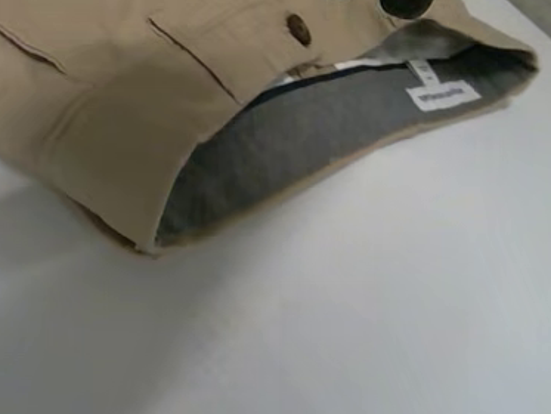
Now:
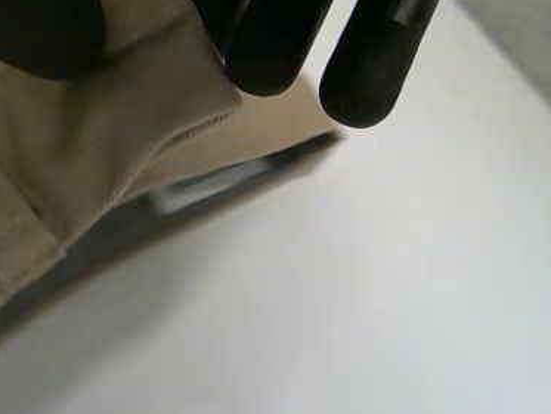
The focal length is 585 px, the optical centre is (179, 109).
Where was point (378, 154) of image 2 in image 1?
[544, 247]
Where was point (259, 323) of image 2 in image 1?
out of view
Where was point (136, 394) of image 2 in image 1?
out of view
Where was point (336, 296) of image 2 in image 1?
out of view
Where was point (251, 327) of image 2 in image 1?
out of view
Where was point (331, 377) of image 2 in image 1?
out of view
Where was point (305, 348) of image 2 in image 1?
out of view
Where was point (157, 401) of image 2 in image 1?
out of view
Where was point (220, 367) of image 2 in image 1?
out of view
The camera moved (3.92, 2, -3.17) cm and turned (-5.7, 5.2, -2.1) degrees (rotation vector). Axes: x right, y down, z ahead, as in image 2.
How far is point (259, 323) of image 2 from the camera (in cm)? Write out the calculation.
Match in image 1: out of view, so can't triangulate
Depth ≈ 23.8 cm
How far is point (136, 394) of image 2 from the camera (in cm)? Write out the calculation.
Match in image 1: out of view, so can't triangulate
Depth ≈ 19.4 cm
